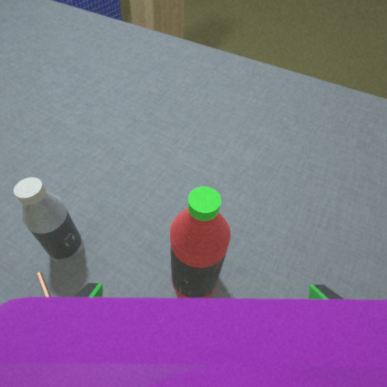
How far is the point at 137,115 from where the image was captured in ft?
2.08

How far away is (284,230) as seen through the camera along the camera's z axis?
1.536 feet

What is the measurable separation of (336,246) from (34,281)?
0.45m

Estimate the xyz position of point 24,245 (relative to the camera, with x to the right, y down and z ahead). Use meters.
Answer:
(-0.260, 0.080, 0.427)

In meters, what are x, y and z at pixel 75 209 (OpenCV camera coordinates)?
(-0.199, 0.026, 0.473)

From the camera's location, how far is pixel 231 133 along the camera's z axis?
61.1cm

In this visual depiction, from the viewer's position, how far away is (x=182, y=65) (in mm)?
779

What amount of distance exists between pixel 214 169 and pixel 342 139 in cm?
29.3

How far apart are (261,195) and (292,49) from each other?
2.27m

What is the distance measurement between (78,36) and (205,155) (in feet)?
2.06

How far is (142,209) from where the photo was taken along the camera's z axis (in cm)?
48.0

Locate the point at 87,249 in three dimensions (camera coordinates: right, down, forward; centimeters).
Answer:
(-16.2, 8.5, 42.9)

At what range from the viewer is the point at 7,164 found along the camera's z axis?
52.8 centimetres

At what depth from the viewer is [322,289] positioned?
0.13 m

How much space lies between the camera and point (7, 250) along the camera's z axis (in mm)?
421

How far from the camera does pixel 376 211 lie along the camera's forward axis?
50.2 centimetres

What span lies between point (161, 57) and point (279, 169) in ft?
1.61
